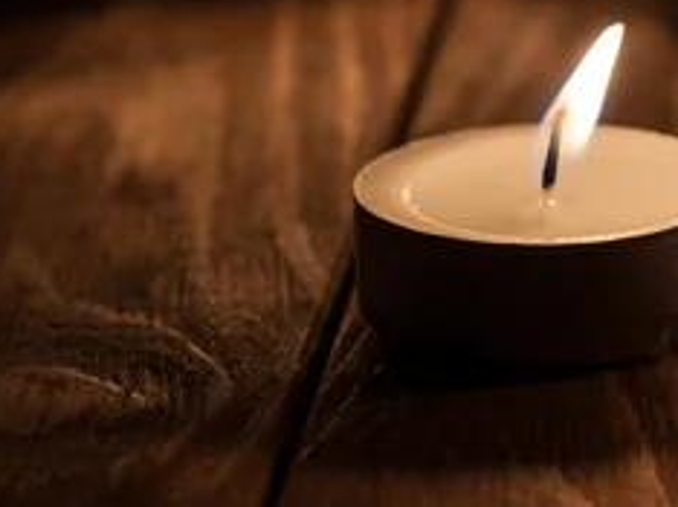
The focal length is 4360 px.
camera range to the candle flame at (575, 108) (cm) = 44.0
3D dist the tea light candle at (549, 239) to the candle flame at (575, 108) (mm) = 17
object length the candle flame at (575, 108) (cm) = 1.8
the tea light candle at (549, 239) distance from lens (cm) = 42.8
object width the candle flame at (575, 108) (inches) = 0.2
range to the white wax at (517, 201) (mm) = 443
